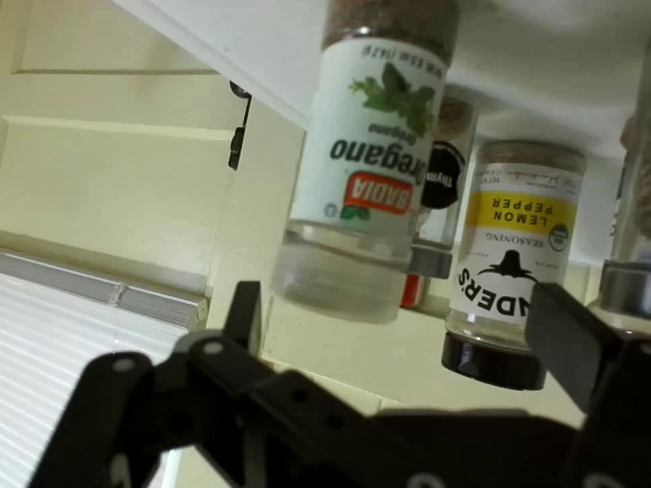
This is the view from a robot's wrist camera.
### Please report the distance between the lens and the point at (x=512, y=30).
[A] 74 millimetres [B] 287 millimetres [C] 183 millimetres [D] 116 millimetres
C

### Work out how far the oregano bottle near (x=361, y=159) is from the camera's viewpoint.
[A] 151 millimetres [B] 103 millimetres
A

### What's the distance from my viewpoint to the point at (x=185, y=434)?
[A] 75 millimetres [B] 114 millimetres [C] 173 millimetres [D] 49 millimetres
B

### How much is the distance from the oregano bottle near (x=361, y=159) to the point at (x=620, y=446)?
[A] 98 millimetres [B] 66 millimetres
A

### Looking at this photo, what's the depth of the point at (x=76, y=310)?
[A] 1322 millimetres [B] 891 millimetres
B

